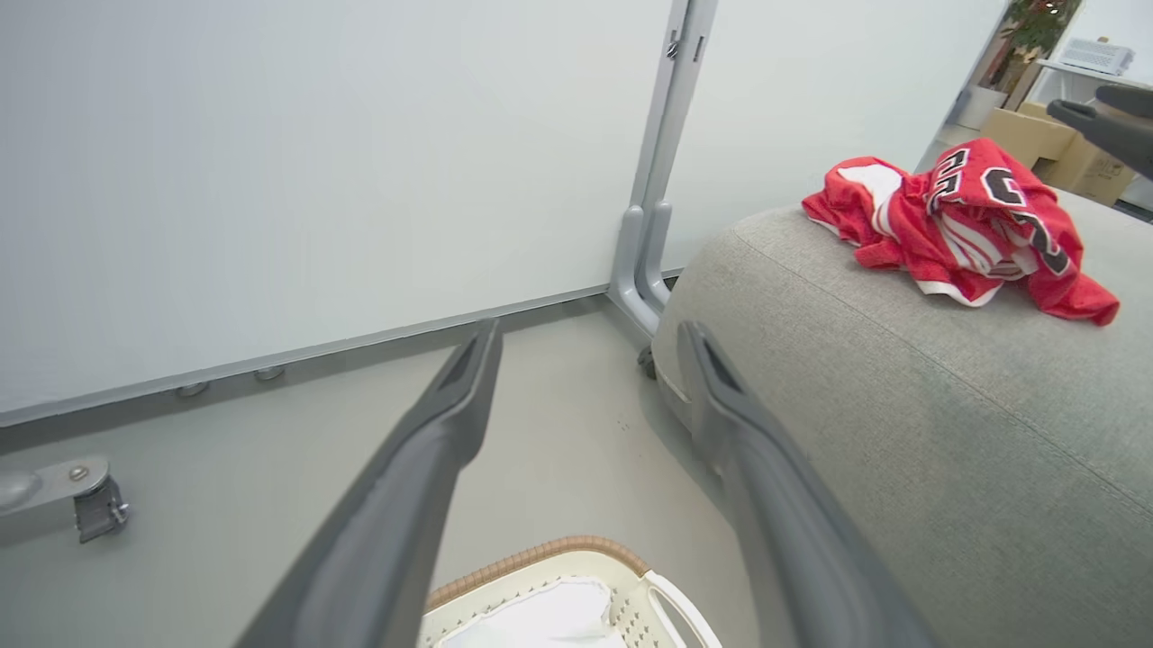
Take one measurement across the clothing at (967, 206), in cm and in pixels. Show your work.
True size: about 14.1 cm
Edge pixels: (953, 298), (978, 139)
Apparent size = sqrt((978 - 953)^2 + (298 - 139)^2) = 161 px
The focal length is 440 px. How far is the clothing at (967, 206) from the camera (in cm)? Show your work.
Depth = focal length * true size / apparent size = 440 * 14.1 / 161 = 38.5 cm
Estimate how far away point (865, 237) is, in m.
0.43
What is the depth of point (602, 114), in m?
0.62
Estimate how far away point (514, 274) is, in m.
0.70
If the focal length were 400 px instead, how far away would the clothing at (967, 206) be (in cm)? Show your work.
Depth = focal length * true size / apparent size = 400 * 14.1 / 161 = 35.0 cm
